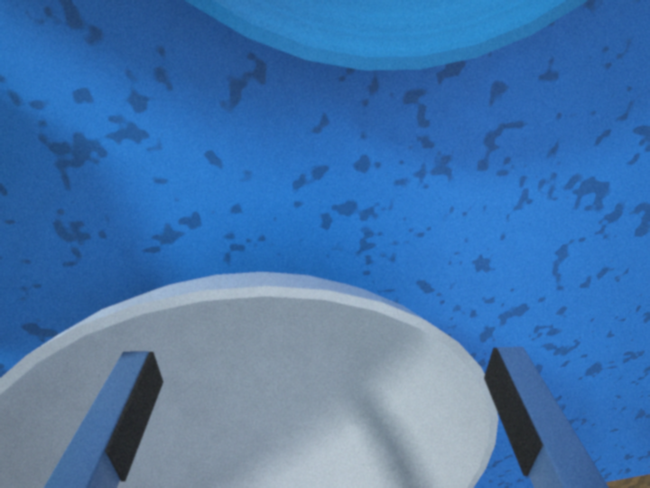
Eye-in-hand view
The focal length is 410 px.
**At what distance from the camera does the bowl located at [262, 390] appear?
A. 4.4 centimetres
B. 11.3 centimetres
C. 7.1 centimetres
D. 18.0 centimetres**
D

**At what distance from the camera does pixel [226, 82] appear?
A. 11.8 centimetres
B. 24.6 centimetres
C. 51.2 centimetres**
A

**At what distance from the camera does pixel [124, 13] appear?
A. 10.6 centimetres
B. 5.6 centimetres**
A

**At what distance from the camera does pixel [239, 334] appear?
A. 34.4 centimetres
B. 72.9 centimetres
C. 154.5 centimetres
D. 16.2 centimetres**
D

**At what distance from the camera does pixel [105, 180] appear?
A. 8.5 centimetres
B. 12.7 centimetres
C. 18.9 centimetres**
B

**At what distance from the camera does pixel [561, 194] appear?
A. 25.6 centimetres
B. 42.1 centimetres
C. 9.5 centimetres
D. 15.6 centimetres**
D

